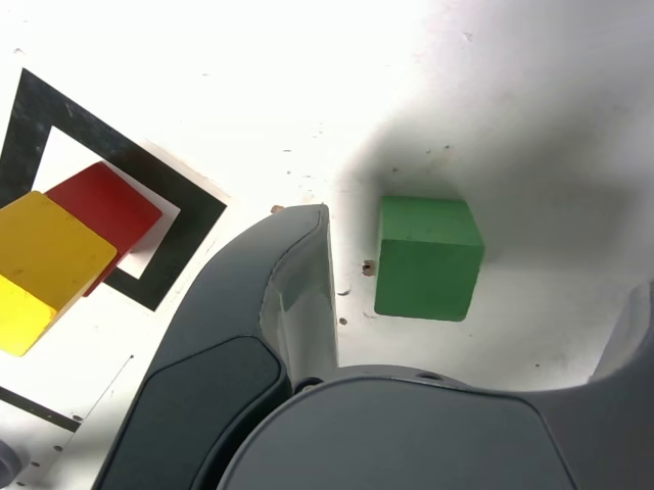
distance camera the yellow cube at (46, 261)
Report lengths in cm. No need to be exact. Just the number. 15
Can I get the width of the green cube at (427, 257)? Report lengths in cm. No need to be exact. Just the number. 4
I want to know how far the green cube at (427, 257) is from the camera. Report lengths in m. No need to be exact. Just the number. 0.16
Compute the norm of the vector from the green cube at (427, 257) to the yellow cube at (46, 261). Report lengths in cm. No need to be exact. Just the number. 15
